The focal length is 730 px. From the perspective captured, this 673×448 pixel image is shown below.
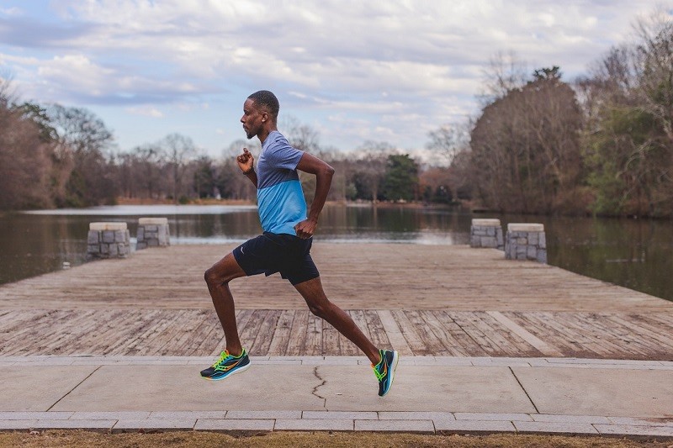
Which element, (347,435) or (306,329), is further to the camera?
(306,329)

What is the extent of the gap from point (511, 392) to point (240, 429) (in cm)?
165

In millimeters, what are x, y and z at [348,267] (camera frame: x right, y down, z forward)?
(220, 788, 13227)

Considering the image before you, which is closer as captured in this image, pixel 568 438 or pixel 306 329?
pixel 568 438

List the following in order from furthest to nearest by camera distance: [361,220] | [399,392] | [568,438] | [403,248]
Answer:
[361,220]
[403,248]
[399,392]
[568,438]

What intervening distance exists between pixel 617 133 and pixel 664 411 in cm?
3802

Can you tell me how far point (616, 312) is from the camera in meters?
8.03

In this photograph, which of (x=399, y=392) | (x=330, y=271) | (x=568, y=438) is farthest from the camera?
(x=330, y=271)

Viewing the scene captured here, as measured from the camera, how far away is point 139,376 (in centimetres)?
466

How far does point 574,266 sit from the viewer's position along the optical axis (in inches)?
683

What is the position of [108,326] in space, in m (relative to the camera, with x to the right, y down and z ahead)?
(-2.17, 0.98, 6.98)

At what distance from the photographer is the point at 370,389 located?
14.5ft

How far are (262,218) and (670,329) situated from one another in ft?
14.8

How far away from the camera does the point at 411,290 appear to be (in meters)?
10.0

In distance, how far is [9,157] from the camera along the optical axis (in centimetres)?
4831

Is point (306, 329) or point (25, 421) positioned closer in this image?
point (25, 421)

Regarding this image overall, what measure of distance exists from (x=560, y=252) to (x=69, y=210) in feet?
179

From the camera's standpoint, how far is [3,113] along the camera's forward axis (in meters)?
48.2

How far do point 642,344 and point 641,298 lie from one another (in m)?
3.14

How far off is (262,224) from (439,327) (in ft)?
10.2

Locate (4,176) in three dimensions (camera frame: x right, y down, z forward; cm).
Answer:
(-2202, -313, 4869)

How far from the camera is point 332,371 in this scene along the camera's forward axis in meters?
4.85

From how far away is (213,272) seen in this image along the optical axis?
14.6 ft
